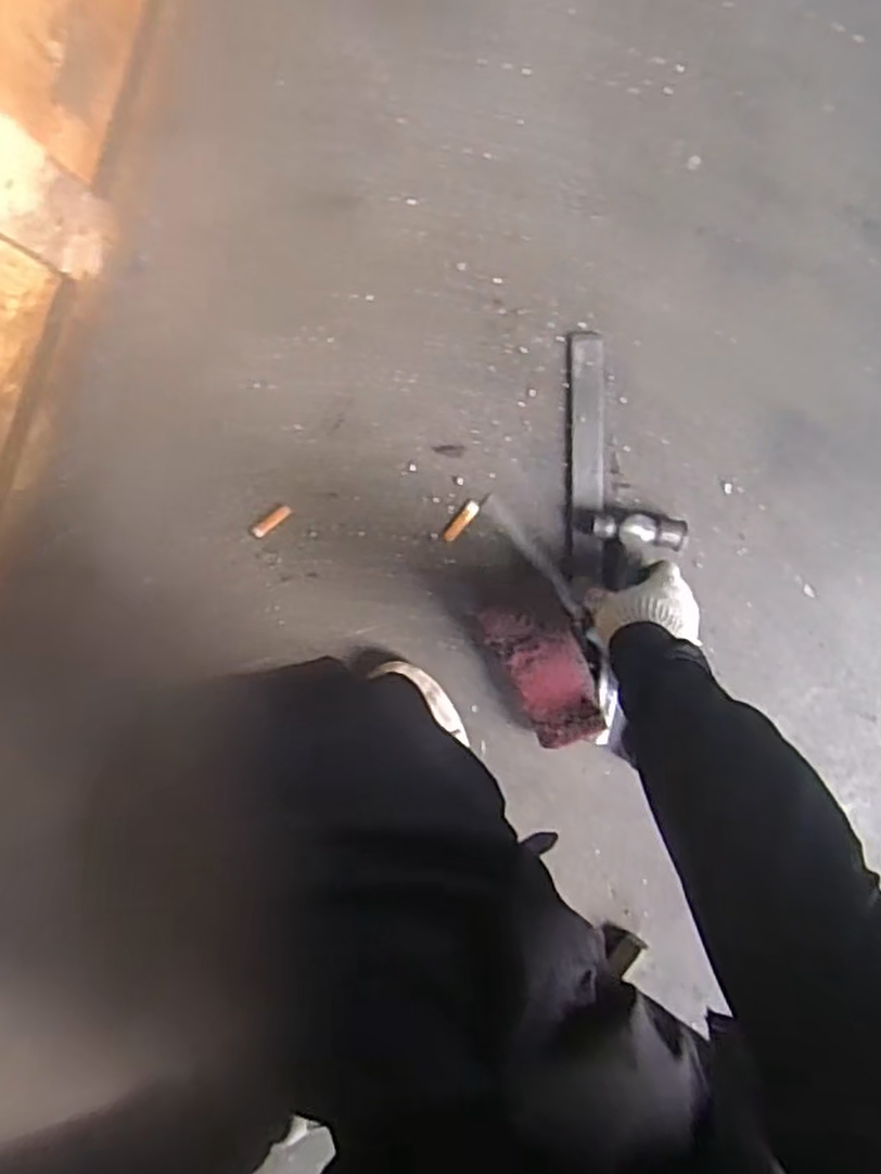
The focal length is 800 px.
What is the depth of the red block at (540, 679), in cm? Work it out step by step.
Edge pixels: (492, 608), (567, 747)
Actual size ~ 14.9 cm
Size in pixels = sqrt((567 - 492)**2 + (747 - 608)**2) = 158 px
Distance = focal length * actual size / size in pixels = 800 * 14.9 / 158 = 75.4 cm
